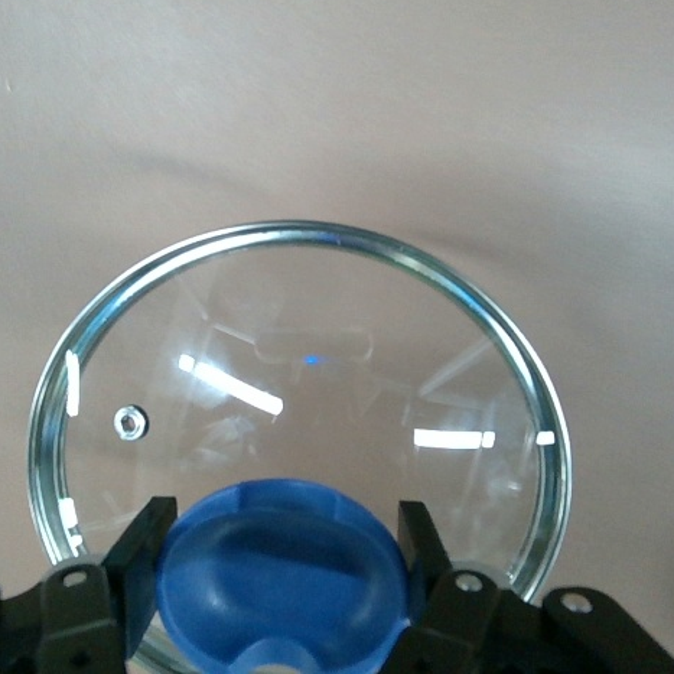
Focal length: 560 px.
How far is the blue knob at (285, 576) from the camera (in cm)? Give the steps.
Actual span ≈ 5.6 cm
Endpoints: (158, 576), (406, 576)
Span in pixels = 406 - 158 = 248 px
Distance from the camera = focal length * actual span / span in pixels = 560 * 5.6 / 248 = 12.6 cm
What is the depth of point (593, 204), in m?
0.274
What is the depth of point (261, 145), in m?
0.269
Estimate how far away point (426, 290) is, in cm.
26.4
